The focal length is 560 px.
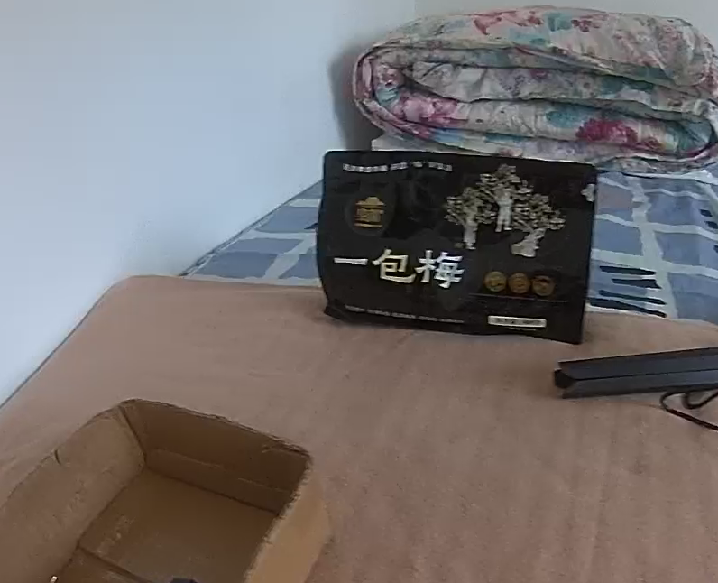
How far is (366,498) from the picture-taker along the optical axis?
324mm

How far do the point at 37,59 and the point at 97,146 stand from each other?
142 millimetres

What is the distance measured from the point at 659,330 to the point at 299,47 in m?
0.815

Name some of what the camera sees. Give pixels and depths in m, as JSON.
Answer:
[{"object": "black printed bag", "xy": [456, 247], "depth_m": 0.465}, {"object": "folded floral quilt", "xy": [542, 85], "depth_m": 0.968}, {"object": "pink blanket", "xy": [479, 518], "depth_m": 0.296}]

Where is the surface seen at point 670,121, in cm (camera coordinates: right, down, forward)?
(56.6, -35.7, 90.7)

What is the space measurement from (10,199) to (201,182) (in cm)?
32.0

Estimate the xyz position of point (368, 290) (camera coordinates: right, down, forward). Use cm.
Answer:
(0.8, -0.1, 48.9)

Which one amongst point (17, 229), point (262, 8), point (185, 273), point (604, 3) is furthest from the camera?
point (604, 3)

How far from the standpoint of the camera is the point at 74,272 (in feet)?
1.946

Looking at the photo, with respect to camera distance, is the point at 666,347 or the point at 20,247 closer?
the point at 666,347

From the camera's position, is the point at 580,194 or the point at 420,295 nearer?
the point at 580,194

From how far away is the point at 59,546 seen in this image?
294 mm

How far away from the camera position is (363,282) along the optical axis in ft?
1.604

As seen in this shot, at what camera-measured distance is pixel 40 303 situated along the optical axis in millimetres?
550

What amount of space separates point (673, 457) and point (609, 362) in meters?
0.089

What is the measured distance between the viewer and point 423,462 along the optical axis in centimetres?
34.4

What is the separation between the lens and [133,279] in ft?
2.122

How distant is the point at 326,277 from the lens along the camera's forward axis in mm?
500
